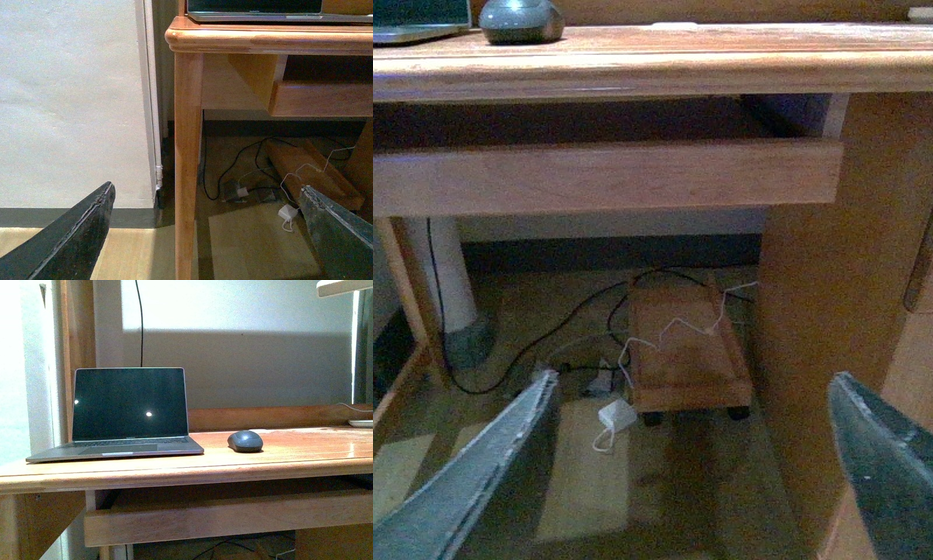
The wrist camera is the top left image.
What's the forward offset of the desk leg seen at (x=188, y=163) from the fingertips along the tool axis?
9.4 inches.
